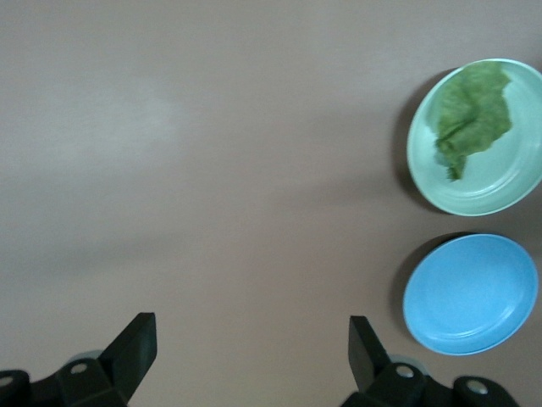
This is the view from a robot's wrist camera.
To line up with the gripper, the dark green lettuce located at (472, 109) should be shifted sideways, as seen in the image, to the left.
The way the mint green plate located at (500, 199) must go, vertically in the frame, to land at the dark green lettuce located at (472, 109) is up.
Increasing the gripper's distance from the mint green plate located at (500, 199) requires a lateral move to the left.
